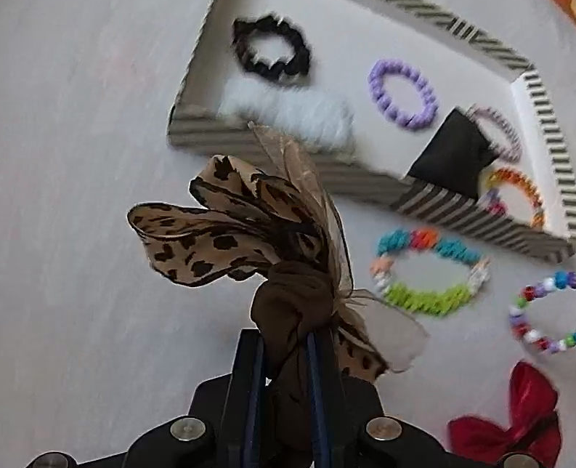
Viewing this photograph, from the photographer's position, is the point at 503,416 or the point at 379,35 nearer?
the point at 503,416

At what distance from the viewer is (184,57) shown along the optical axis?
11.28 inches

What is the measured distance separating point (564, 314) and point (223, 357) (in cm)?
28.0

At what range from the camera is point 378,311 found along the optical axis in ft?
0.46

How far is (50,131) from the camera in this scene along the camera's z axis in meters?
0.23

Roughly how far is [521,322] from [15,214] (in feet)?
1.09

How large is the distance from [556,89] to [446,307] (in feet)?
1.31

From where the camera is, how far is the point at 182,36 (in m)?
0.29

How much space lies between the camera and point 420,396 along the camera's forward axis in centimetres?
24.0

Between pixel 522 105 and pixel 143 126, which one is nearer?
pixel 143 126

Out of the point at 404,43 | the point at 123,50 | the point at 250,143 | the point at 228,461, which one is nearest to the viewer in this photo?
the point at 228,461

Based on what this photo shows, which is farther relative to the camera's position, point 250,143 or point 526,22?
point 526,22

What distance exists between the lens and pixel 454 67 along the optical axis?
0.40 meters

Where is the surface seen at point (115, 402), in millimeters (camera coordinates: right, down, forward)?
(-80, 78, 185)

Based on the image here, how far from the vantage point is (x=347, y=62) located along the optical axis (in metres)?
0.34

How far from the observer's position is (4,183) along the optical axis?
0.675ft

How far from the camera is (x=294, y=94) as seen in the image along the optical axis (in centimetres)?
25.5

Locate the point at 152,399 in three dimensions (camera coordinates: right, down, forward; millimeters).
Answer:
(-63, 77, 192)

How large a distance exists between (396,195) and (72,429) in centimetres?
22.3

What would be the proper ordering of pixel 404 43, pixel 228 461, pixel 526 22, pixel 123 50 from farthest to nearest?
pixel 526 22, pixel 404 43, pixel 123 50, pixel 228 461

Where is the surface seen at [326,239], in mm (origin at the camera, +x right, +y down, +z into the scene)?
(11, 2, 124)

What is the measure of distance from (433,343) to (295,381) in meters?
0.17

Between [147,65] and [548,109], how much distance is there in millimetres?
374
